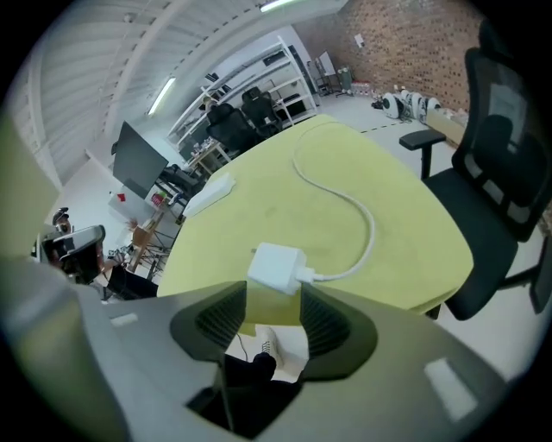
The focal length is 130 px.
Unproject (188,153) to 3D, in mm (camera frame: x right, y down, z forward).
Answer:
(-2329, -1782, 2900)

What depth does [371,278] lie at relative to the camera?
0.322ft

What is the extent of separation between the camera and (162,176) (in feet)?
5.30

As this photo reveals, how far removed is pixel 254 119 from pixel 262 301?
2.30 metres

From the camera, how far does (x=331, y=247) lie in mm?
136

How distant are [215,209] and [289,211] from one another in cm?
24.1

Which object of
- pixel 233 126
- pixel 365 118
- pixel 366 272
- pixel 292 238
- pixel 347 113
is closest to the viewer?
pixel 366 272

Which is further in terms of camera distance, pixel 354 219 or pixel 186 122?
pixel 186 122

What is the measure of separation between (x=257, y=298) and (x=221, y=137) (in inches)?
65.01

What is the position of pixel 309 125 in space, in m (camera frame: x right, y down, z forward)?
(0.118, -0.323, 0.383)

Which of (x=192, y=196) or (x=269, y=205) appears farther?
(x=192, y=196)

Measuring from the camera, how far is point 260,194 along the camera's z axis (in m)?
0.27

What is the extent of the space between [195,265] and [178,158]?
4358 millimetres

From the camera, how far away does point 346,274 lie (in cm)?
11.2

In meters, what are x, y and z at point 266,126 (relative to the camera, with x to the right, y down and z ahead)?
(-0.102, -1.068, 1.307)

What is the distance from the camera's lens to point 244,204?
0.924ft

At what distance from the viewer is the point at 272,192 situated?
25.3cm

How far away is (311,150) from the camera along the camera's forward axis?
27.5 cm

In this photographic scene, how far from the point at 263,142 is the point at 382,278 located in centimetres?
57.8

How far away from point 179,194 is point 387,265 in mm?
2191

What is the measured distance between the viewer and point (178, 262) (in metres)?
0.30

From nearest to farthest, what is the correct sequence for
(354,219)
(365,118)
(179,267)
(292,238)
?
1. (354,219)
2. (292,238)
3. (179,267)
4. (365,118)
